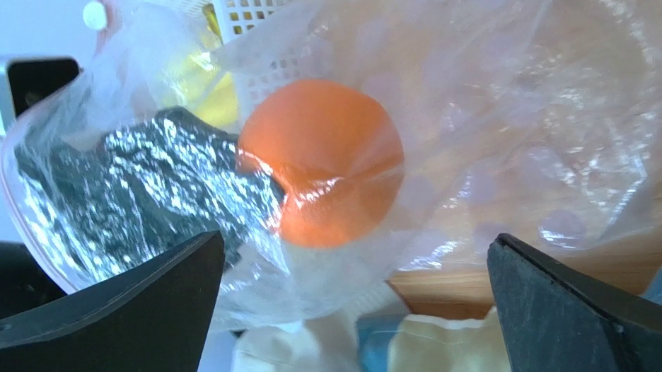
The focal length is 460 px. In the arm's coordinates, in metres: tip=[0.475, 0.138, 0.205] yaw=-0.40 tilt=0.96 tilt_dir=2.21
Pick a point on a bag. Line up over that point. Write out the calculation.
Bag: pixel (546, 93)
Where the gripper would land: (611, 124)
Gap right in the picture ≈ -0.041 m
Gap up in the picture ≈ 0.010 m
Picture right, in the arm's axes = (cos(yaw), sin(yaw)) = (cos(-0.40), sin(-0.40)) = (0.921, -0.389)
Picture up, in the arm's axes = (-sin(yaw), cos(yaw)) = (0.389, 0.921)
Move = gap right × picture right + gap up × picture up = -0.041 × (0.921, -0.389) + 0.010 × (0.389, 0.921) = (-0.034, 0.025) m
Goal = tip + move = (0.475, 0.138) + (-0.034, 0.025) = (0.441, 0.163) m
Length of the move = √((-0.034)² + 0.025²) = 0.042 m
Lined up to begin with (within 0.02 m)? 0.042 ≥ 0.02, so no
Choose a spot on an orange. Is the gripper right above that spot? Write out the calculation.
Orange: pixel (322, 163)
Where the gripper would land: (611, 124)
Gap right in the picture ≈ -0.042 m
Gap up in the picture ≈ 0.009 m (measured parallel to the ground, though from here the point appears below the landing spot)
Picture right, in the arm's axes = (cos(yaw), sin(yaw)) = (cos(-0.40), sin(-0.40)) = (0.921, -0.389)
Picture up, in the arm's axes = (-sin(yaw), cos(yaw)) = (0.389, 0.921)
Move = gap right × picture right + gap up × picture up = -0.042 × (0.921, -0.389) + 0.009 × (0.389, 0.921) = (-0.035, 0.025) m
Goal = tip + move = (0.475, 0.138) + (-0.035, 0.025) = (0.440, 0.163) m
Length of the move = √((-0.035)² + 0.025²) = 0.043 m
Lined up (within 0.02 m)? 0.043 ≥ 0.02, so no
